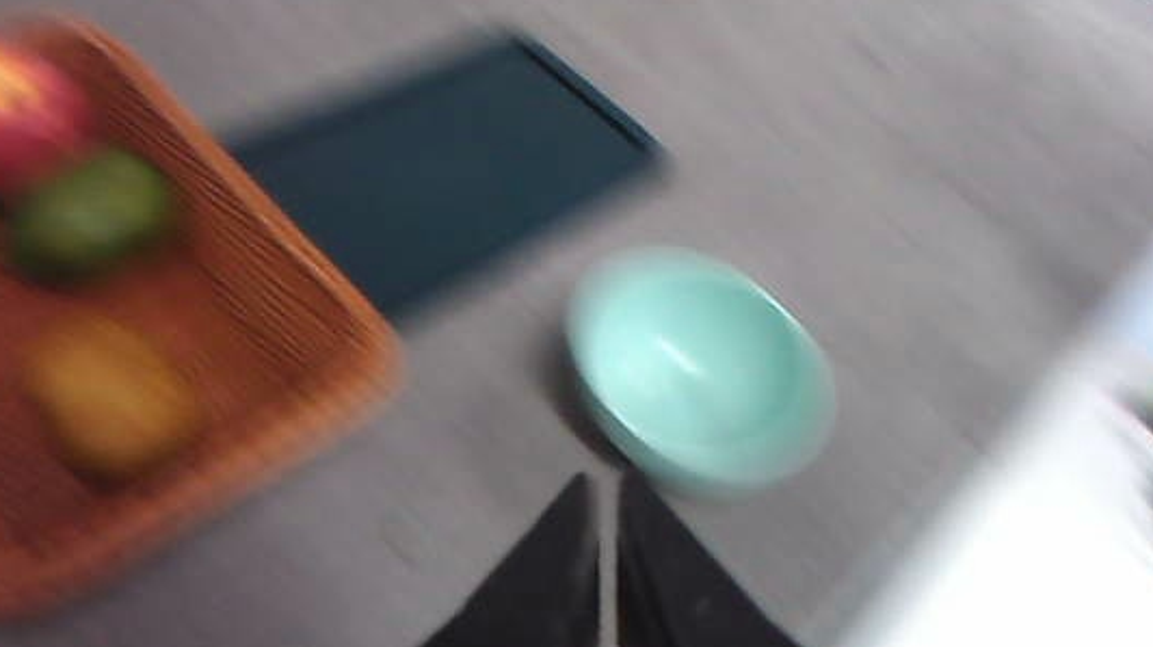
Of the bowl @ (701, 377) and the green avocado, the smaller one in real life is the green avocado.
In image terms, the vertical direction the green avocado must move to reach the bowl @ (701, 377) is down.
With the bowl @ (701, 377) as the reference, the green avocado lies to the left in the picture.
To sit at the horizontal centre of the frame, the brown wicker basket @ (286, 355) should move right.
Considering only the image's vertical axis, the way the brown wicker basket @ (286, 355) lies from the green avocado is down.
